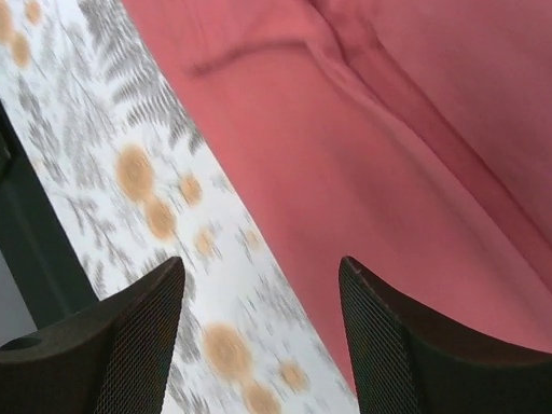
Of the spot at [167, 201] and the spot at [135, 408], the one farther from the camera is the spot at [167, 201].
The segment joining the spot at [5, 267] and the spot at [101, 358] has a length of 18.1 inches.
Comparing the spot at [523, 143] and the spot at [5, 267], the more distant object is the spot at [5, 267].
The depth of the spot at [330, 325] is 9.7 inches.
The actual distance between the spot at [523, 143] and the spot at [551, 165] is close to 0.5 inches.
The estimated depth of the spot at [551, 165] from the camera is 7.0 inches.
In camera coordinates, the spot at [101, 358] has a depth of 2.9 inches.
